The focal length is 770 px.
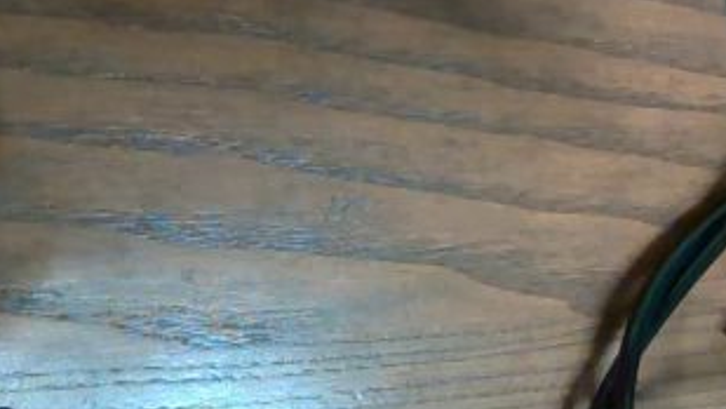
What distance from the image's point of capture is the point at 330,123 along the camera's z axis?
0.14 m

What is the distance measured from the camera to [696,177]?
17.2 centimetres

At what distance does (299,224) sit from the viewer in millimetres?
146

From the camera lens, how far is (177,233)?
0.459 ft

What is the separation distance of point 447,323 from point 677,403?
0.07 meters

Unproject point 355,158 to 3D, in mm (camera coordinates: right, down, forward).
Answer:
(-1, -9, 147)

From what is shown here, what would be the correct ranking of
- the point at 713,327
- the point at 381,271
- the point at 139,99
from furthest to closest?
the point at 713,327
the point at 381,271
the point at 139,99

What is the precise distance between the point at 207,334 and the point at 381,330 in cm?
3.5

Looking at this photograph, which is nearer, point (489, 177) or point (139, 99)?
point (139, 99)

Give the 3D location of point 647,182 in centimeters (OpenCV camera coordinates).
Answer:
(6.3, -0.5, 16.8)

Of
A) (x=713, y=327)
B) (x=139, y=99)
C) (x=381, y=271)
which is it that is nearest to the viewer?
(x=139, y=99)

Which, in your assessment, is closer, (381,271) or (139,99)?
(139,99)

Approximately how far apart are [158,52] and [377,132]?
43mm

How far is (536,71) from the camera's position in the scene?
0.506ft

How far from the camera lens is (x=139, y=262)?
0.456 ft

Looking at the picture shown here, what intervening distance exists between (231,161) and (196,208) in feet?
0.04

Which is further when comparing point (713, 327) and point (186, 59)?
point (713, 327)

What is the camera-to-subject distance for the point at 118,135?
0.13m

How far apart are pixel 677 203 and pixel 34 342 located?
13.7 centimetres

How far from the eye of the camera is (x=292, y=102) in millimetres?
141

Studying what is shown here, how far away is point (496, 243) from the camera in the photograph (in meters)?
0.16

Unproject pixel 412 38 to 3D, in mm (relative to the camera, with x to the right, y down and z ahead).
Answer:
(9, -32, 145)

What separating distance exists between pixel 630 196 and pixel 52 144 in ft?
0.39
